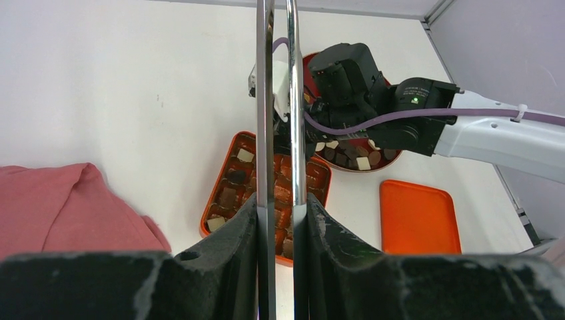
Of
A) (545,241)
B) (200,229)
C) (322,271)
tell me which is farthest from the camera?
(545,241)

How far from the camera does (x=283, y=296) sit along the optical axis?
46.5cm

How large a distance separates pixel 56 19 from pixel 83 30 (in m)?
0.047

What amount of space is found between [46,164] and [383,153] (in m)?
0.601

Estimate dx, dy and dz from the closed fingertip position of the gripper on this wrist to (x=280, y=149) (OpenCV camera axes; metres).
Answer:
(-0.008, -0.038, 0.319)

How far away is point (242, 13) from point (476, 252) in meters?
0.749

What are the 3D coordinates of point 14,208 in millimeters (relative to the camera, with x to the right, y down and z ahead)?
(-340, 59, 356)

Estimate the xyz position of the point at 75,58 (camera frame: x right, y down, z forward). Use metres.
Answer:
(-0.374, -0.182, 0.505)

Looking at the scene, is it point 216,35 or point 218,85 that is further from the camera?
point 216,35

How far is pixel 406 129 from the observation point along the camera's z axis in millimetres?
313

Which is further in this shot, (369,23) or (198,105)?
(369,23)

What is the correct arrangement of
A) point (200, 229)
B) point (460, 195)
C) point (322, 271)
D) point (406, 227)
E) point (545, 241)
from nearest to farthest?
point (322, 271) → point (200, 229) → point (406, 227) → point (460, 195) → point (545, 241)

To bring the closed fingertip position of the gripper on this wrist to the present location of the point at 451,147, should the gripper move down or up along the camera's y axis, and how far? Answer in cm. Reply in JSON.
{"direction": "up", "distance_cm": 3.4}

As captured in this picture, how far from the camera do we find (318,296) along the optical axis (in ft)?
0.242

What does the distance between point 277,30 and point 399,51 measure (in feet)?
1.168

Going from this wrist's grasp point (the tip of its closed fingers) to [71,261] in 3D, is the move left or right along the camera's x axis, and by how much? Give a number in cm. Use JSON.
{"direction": "left", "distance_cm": 2.4}

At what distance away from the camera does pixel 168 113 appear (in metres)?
0.519

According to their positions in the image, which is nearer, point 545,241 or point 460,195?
point 460,195

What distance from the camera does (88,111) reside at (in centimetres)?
47.7

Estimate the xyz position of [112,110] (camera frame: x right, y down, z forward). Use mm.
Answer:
(-299, -87, 490)

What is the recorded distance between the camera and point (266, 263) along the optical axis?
0.334ft

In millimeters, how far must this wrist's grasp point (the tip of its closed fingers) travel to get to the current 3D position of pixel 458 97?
260

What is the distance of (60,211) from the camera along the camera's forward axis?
1.222 feet

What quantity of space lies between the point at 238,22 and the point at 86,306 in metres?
0.709

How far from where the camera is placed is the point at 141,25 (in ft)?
1.877

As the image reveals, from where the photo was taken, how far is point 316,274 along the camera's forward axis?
79 mm

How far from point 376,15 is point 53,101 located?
82.0cm
